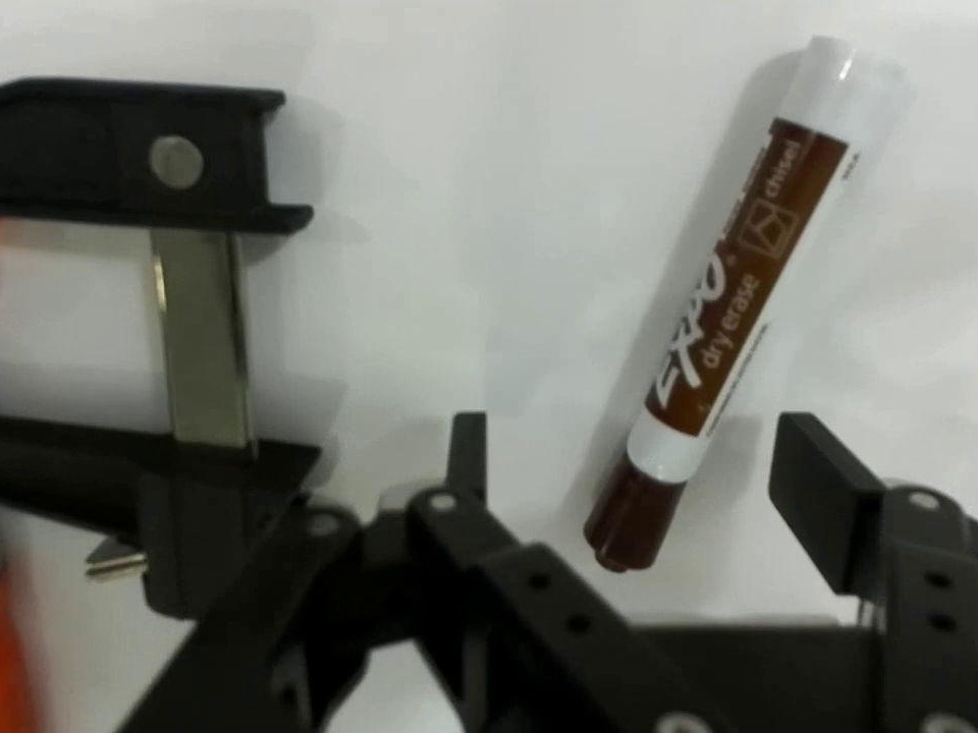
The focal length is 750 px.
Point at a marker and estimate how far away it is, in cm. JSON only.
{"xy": [850, 93], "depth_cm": 13.0}
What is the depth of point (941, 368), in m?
0.163
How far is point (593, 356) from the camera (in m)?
0.165
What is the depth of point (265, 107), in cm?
13.5
